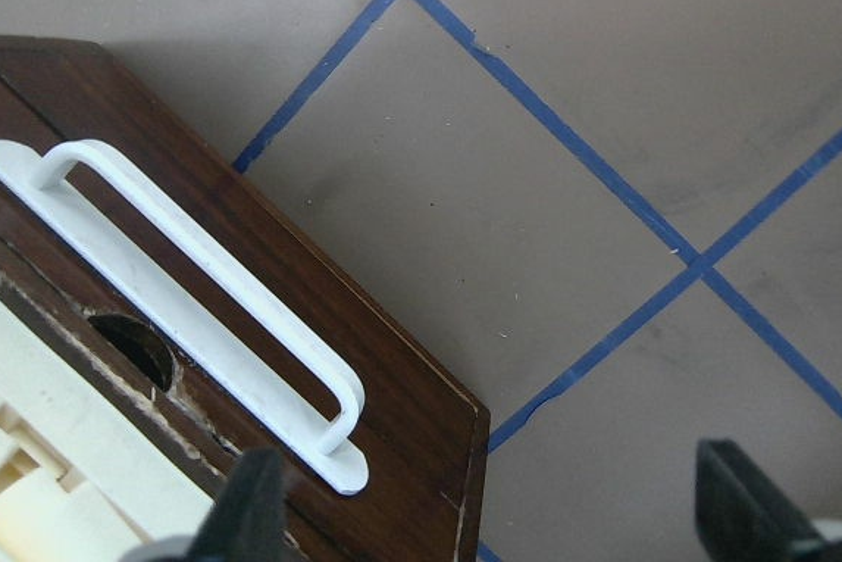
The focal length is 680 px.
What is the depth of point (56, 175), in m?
0.274
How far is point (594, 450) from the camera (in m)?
0.437
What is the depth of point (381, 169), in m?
0.419
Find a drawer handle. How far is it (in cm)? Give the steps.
Position in the image: (321, 443)
Opposite edges: (46, 153), (349, 434)
Span in pixels = sqrt((349 - 46)**2 + (434 - 153)**2) = 413 px
Actual span ~ 16.4 cm
Depth = focal length * actual span / span in pixels = 680 * 16.4 / 413 = 27.0 cm
